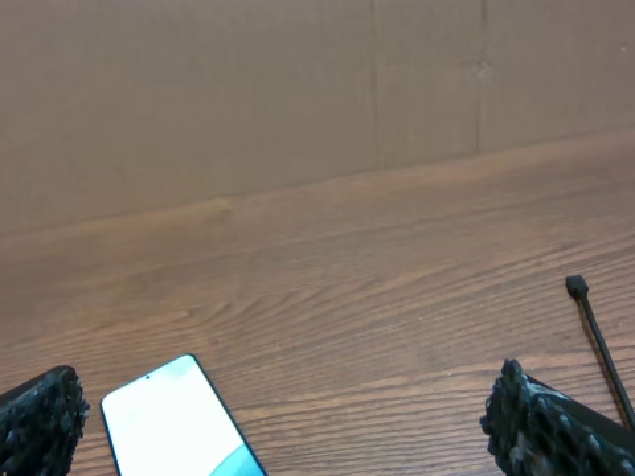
The camera is separated from the point at x=588, y=122 by 64.2 cm.
The estimated depth of the point at x=226, y=177 from the camera is 59.9 cm.
distance from the point at x=381, y=184 to the point at x=528, y=284 is roughly 25.6 cm
Relative to the camera, the point at x=517, y=358 sits at a depth of 31.0 cm.
Between the point at x=336, y=152 and the point at x=435, y=275, the one more in the foreground is the point at x=435, y=275.
Looking at the point at x=381, y=184 and the point at x=528, y=284, the camera sits closer to the point at x=528, y=284.
